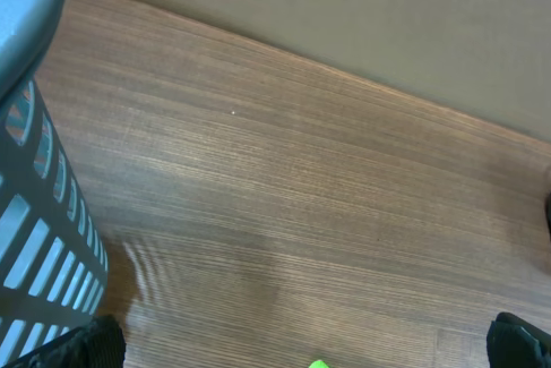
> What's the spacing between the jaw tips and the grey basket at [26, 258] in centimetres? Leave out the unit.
13.0
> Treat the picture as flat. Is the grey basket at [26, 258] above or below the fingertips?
above
